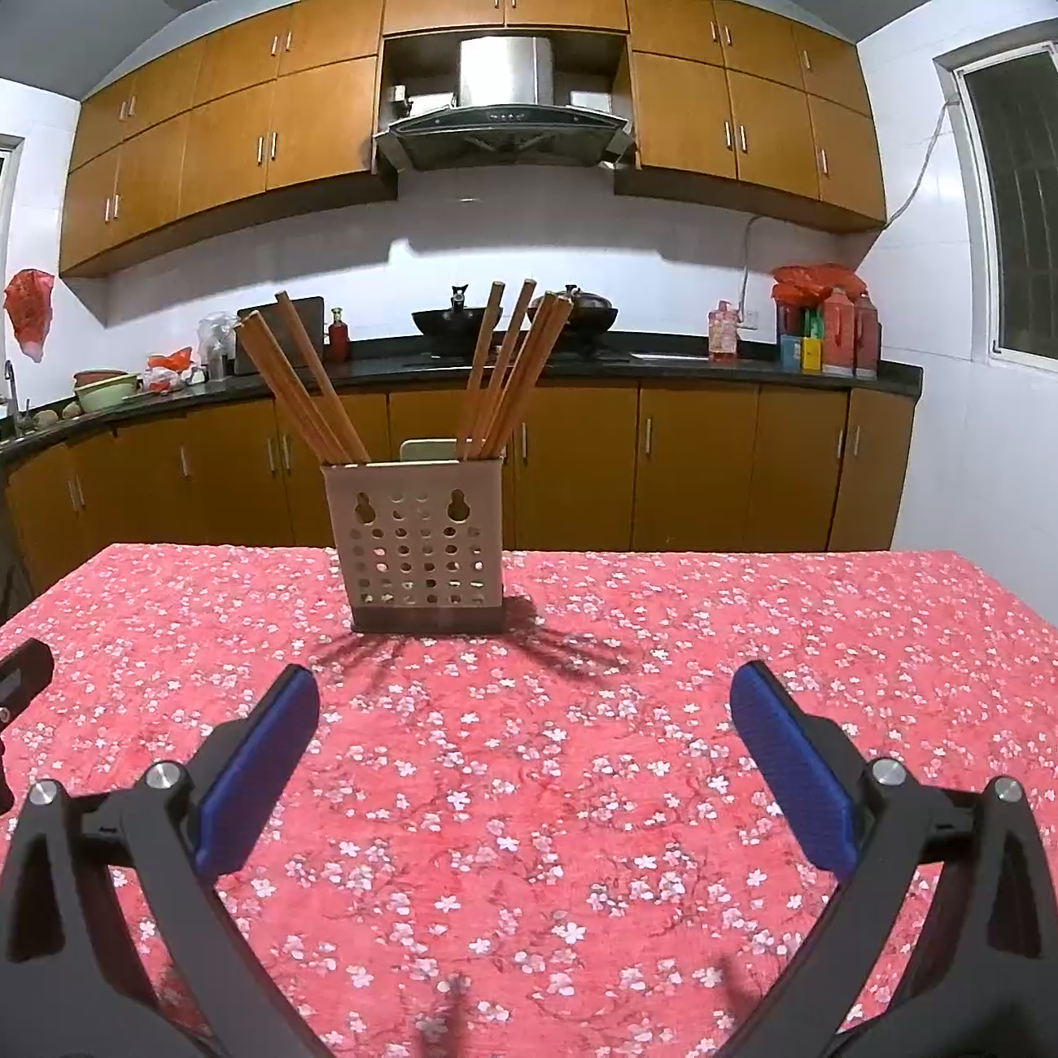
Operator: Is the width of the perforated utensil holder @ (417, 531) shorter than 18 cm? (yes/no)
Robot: Yes.
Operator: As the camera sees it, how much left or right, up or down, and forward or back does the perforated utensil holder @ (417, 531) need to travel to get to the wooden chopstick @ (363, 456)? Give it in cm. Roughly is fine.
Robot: Left 4 cm, then up 5 cm, then back 1 cm.
